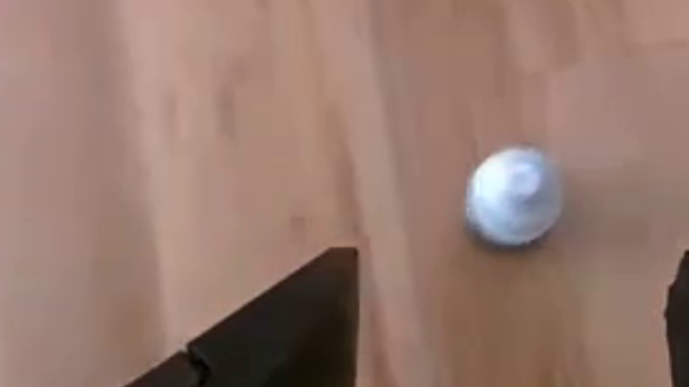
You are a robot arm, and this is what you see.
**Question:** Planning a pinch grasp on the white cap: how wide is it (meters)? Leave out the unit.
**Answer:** 0.017

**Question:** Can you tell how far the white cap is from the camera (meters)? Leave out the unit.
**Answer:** 0.139

